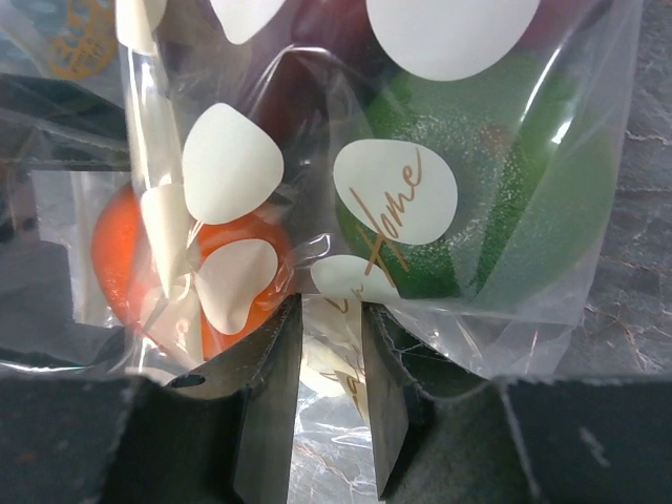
The distance between the lens and the surface at (288, 38) is 10.2 cm.
The depth offset of the surface at (518, 361) relative to the surface at (414, 467) is 9.8 cm.
The depth at the surface at (147, 44) is 10.7 cm.
The distance from the surface at (288, 38) to the surface at (641, 59) is 10.9 cm.
Along the optical axis, the surface at (443, 333) lies beyond the surface at (483, 164) by 5.6 cm.
The surface at (641, 59) appears at a camera distance of 12.5 cm.
